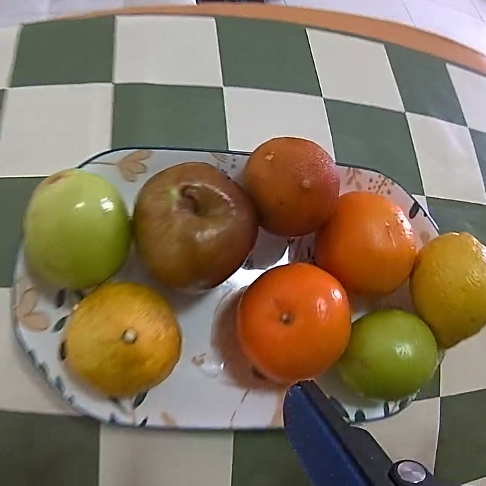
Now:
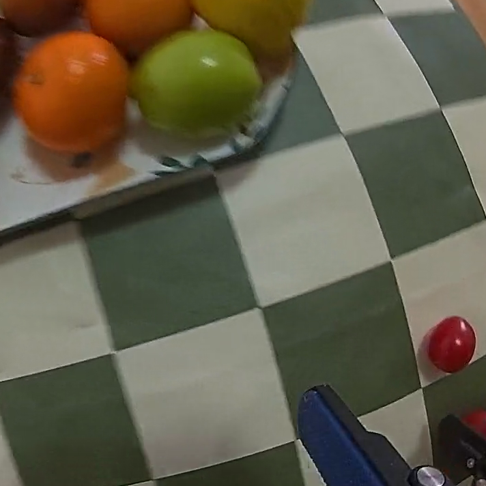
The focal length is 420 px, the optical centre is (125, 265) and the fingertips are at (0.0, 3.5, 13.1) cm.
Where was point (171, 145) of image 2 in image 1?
[344, 394]
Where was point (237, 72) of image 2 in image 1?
[425, 366]
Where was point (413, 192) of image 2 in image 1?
[462, 450]
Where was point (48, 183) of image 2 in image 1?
[227, 383]
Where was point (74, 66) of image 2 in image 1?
[319, 315]
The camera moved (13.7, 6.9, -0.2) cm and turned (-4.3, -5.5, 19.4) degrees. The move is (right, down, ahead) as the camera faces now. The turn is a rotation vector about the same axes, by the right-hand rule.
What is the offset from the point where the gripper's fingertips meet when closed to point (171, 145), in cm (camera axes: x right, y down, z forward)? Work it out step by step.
Same point in image 1: (344, 394)
Lens distortion: too large to triangulate
Depth ≈ 20.6 cm
Right of the camera ≈ 2.4 cm
Down from the camera ≈ -6.1 cm
Offset = (right, down, depth) - fingertips = (2.4, -6.1, 20.6) - (0.0, 3.5, 13.1) = (2.4, -9.6, 7.5) cm
Between the fingers? no
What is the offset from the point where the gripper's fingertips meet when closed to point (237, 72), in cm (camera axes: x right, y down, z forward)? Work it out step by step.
Same point in image 1: (425, 366)
Lens distortion: too large to triangulate
Depth ≈ 16.8 cm
Right of the camera ≈ 5.0 cm
Down from the camera ≈ -8.6 cm
Offset = (right, down, depth) - fingertips = (5.0, -8.6, 16.8) - (0.0, 3.5, 13.1) = (5.0, -12.1, 3.7) cm
Between the fingers? no
